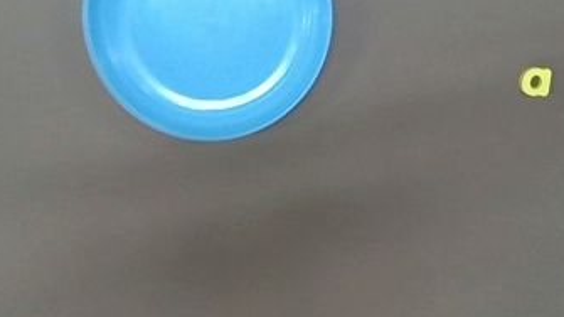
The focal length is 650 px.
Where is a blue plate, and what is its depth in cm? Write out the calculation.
Location: (209, 14)
Edges: (83, 16), (330, 16)
Apparent span = 330 - 83 = 247 px
True span ~ 19.7 cm
Distance from the camera = focal length * true span / apparent span = 650 * 19.7 / 247 = 51.8 cm
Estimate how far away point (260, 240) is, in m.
0.59
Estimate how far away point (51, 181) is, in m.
0.57
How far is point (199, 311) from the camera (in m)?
0.60
